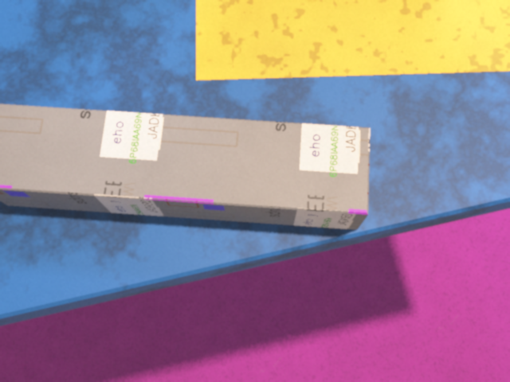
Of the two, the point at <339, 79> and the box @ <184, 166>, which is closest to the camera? The box @ <184, 166>.
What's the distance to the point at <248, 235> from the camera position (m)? 0.337 m.
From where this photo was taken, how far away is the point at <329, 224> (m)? 0.328 m.
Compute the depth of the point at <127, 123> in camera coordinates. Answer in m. 0.316 m.
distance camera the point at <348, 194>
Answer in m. 0.304 m.
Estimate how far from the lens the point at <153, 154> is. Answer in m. 0.311 m.
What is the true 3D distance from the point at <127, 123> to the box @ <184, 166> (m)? 0.039 m.
